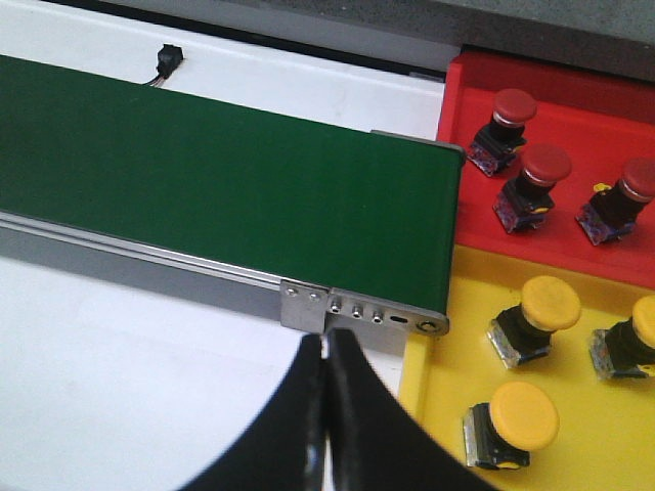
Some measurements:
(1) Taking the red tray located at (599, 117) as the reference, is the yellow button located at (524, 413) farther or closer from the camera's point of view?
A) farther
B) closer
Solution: B
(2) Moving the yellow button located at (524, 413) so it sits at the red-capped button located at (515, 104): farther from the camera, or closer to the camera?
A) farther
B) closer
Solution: A
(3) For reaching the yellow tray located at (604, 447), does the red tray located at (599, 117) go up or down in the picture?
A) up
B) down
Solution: B
